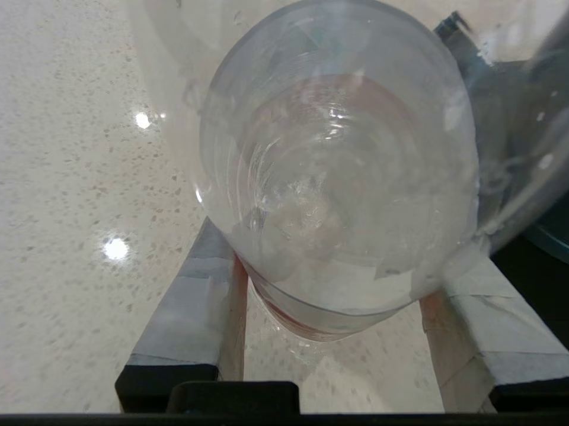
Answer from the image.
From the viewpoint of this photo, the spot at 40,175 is 25.8 cm away.
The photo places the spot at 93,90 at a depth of 28.6 cm.
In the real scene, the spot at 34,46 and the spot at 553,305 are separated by 40.6 cm, point to point.
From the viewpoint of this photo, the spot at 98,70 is 29.4 cm away.
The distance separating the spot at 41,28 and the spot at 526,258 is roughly 39.3 cm.
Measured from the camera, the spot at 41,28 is 31.2 cm away.
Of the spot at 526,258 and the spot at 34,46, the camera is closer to the spot at 526,258.
